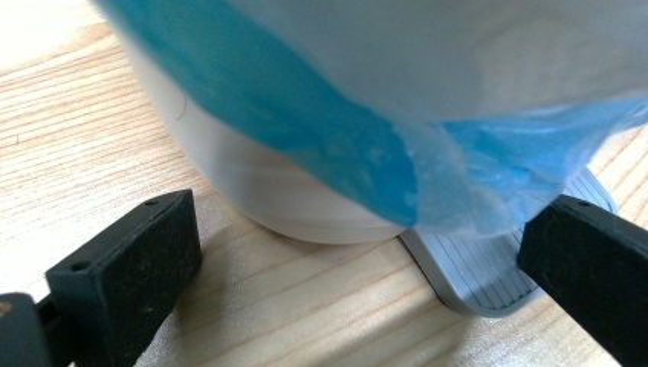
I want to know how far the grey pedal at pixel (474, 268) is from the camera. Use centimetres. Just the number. 8.7
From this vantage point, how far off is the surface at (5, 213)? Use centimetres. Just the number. 9.6
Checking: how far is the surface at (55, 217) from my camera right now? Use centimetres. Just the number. 9.8
